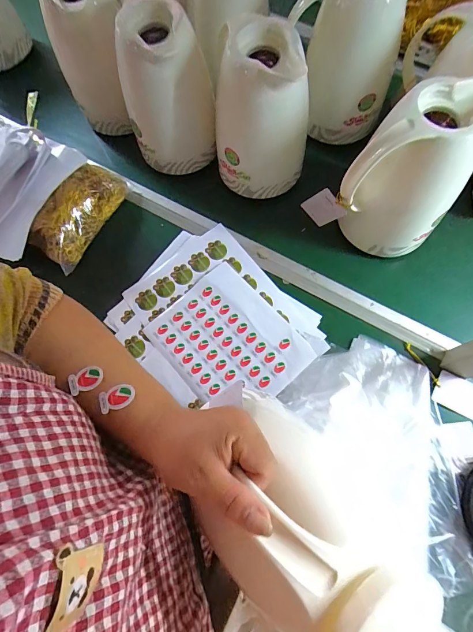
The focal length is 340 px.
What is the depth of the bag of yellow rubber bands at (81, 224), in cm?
60.8
